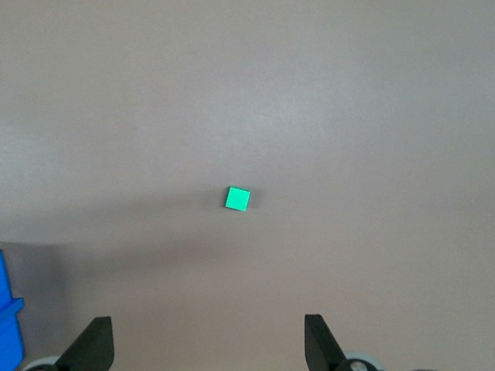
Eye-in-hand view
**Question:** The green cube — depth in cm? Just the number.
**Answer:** 57.3

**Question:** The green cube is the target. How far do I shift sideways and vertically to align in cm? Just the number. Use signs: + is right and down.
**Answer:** (2.6, -2.2)

